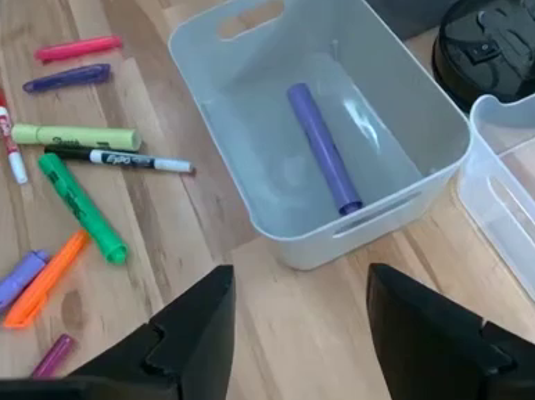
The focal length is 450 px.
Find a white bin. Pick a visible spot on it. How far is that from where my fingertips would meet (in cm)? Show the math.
Where the fingertips would meet: pixel (306, 281), depth ≈ 10.9 cm
White bin: pixel (327, 46), depth ≈ 38.3 cm
Ahead = object depth − fingertip depth = 38.3 − 10.9 = 27.4 cm
Right of the fingertips ≈ 4.5 cm
Down from the fingertips ≈ -15.4 cm
Straight-line distance = √(ahead² + right² + down²) = √(27.4² + 4.5² + (-15.4)²) = 31.8 cm
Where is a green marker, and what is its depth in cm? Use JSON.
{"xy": [68, 190], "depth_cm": 35.9}
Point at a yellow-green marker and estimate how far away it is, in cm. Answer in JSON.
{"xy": [121, 140], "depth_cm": 37.3}
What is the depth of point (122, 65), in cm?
43.4
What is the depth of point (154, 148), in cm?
38.5
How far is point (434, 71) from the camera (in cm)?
36.9
